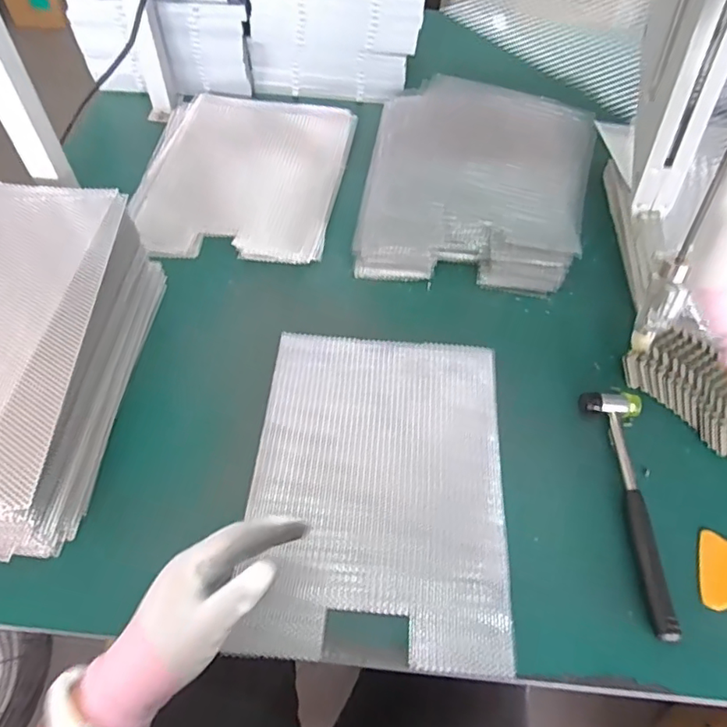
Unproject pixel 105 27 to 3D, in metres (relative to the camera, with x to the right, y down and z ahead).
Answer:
(-0.391, -0.510, 0.808)

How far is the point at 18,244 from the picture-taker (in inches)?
19.83

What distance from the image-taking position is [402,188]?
2.349ft

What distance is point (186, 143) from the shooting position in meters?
0.785

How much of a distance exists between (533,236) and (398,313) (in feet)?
0.617

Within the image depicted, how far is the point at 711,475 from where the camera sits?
55.8 centimetres

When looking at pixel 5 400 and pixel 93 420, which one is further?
pixel 93 420

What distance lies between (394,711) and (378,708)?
0.76 inches

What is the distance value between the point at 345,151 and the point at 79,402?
529 millimetres

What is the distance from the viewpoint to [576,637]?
1.589ft

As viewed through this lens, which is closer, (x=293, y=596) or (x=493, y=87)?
(x=293, y=596)

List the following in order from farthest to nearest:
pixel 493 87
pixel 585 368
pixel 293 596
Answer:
pixel 493 87 → pixel 585 368 → pixel 293 596

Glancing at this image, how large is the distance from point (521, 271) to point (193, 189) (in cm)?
45.5

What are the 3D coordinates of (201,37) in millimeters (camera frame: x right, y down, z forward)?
(-243, -488, 798)

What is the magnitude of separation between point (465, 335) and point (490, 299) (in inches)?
2.66

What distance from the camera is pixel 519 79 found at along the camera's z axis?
0.806 metres

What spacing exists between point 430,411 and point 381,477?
3.67 inches

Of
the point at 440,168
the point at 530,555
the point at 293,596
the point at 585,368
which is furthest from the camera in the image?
the point at 440,168

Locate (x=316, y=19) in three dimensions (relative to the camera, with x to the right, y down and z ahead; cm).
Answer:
(-7.0, -51.1, 79.2)

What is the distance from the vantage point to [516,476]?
559 mm

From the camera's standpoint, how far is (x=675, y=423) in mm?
593

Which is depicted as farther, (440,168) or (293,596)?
(440,168)

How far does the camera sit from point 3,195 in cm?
54.5
